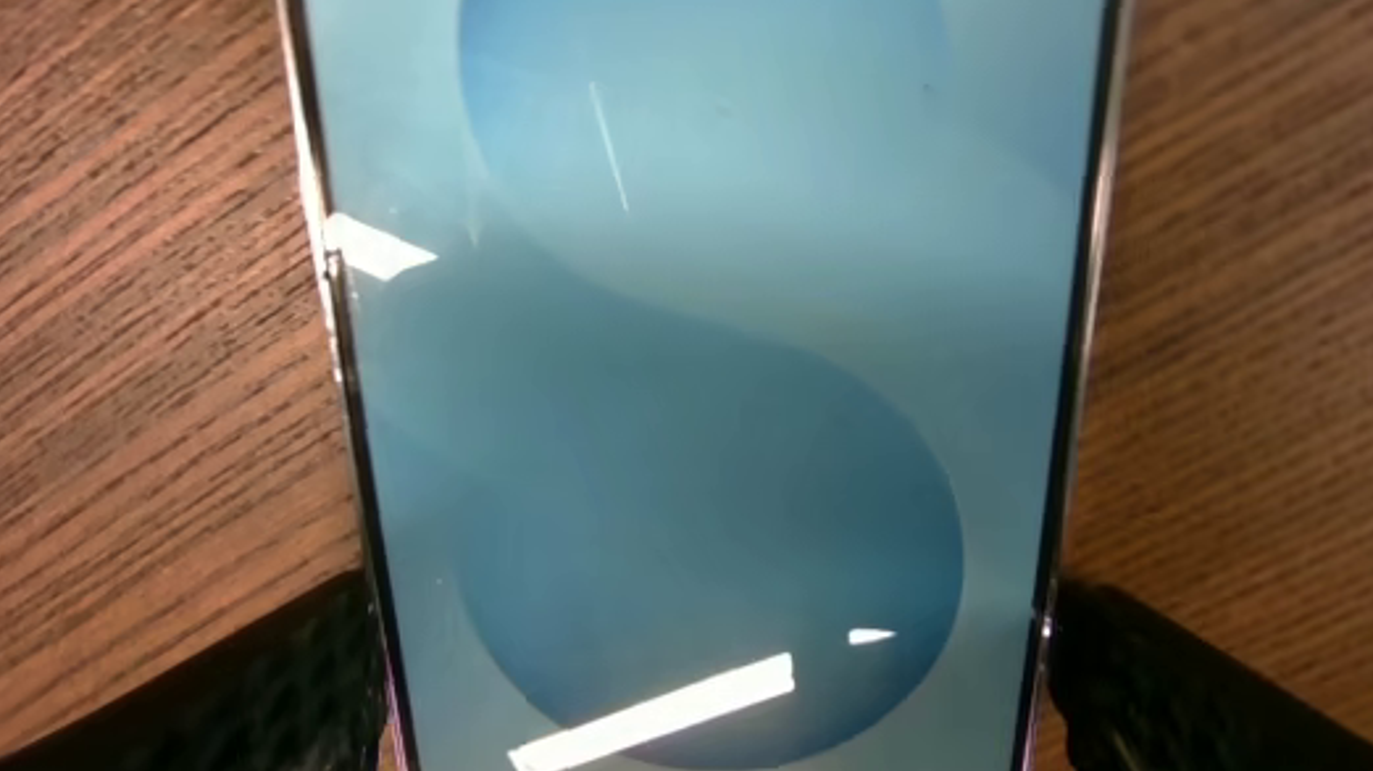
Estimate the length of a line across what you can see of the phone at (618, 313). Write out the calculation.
Actual size ≈ 7.7 cm
Opposite edges: (327, 313), (1092, 313)
Size in pixels = 1092 - 327 = 765 px
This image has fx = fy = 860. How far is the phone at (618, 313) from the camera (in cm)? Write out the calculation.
Distance = focal length * actual size / size in pixels = 860 * 7.7 / 765 = 8.7 cm
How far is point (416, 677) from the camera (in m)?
0.098
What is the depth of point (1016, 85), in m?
0.078
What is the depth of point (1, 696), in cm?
10.3
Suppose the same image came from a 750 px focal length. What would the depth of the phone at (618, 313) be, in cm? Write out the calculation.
Distance = focal length * actual size / size in pixels = 750 * 7.7 / 765 = 7.5 cm
